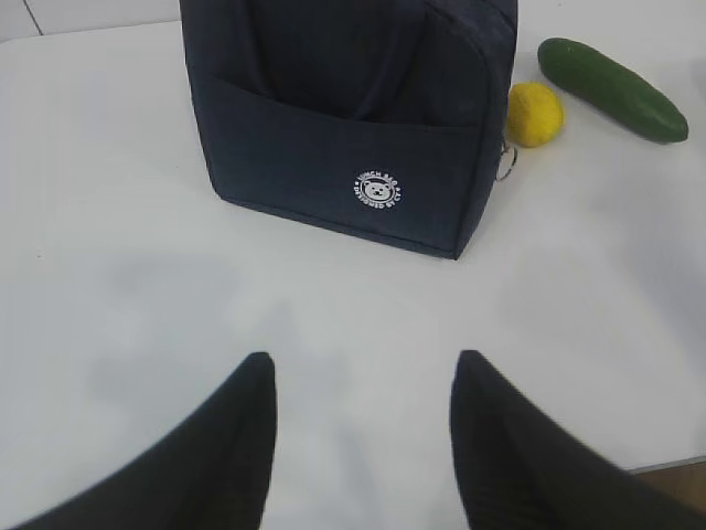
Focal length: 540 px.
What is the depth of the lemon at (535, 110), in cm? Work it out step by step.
Actual size ≈ 6.1 cm
Endpoints: (535, 82), (535, 147)
Apparent size = 147 - 82 = 65 px
Distance = focal length × actual size / apparent size = 540 × 6.1 / 65 = 50.7 cm
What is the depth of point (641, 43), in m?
0.604
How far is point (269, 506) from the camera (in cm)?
32.5
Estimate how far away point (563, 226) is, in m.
0.450
